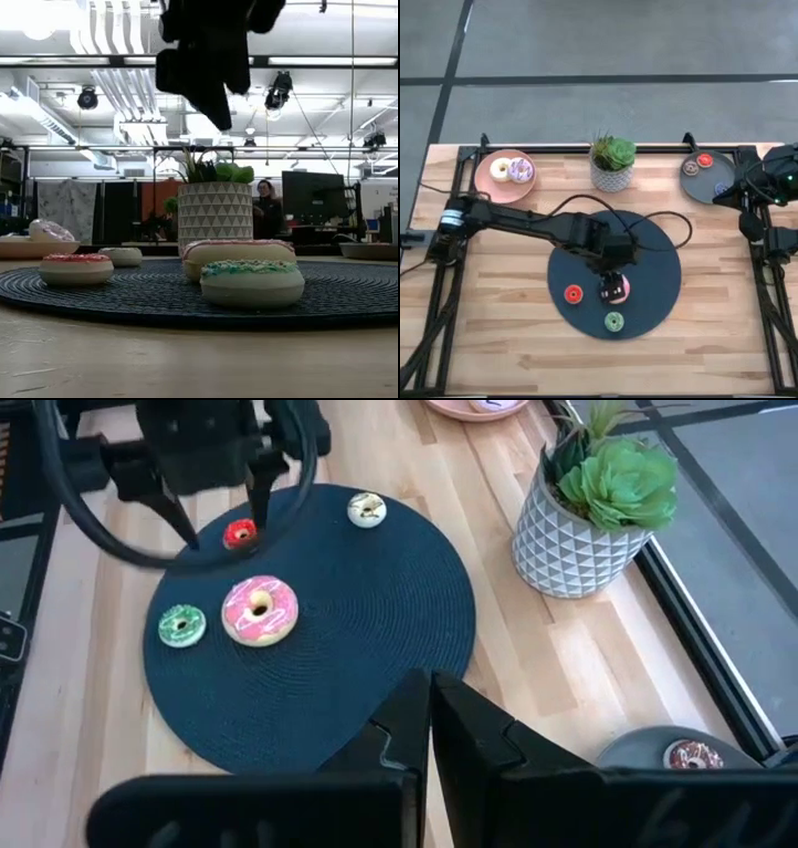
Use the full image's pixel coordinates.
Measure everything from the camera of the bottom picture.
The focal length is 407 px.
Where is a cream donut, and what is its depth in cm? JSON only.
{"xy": [366, 511], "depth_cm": 51.4}
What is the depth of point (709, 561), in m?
1.516
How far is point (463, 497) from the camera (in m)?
0.548
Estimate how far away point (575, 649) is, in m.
0.446
